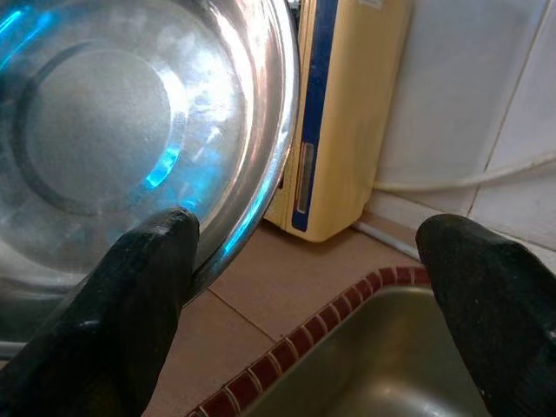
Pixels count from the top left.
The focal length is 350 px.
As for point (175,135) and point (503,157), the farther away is point (503,157).
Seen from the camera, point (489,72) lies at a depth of 34.8 centimetres.
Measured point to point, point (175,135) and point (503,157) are 35.5 centimetres apart.
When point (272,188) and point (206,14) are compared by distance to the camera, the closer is point (272,188).
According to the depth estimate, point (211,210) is 11.9 centimetres from the camera.
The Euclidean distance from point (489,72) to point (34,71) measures 38.7 centimetres.
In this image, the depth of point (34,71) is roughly 13.2 centimetres.
